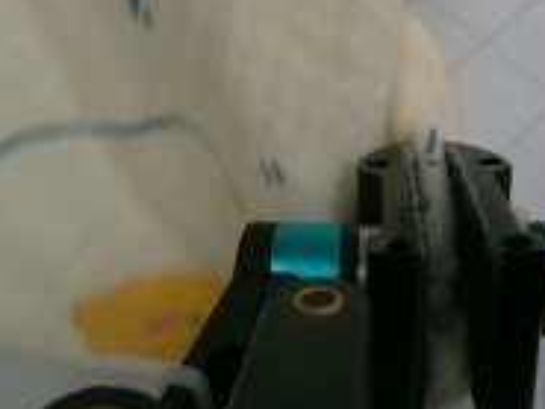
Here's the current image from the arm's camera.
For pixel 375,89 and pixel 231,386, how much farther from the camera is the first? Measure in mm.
22 millimetres

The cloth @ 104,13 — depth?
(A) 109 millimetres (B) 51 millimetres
A

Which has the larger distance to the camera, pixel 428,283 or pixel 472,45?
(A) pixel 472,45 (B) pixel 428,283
A

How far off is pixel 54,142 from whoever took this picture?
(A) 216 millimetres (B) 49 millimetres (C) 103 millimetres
C

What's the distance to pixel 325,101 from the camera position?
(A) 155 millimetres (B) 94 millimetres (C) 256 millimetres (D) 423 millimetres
B

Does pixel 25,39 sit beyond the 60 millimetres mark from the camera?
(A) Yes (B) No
A

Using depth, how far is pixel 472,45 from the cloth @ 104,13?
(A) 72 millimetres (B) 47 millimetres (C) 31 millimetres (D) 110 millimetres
A

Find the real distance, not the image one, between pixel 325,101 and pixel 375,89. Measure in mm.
8 millimetres

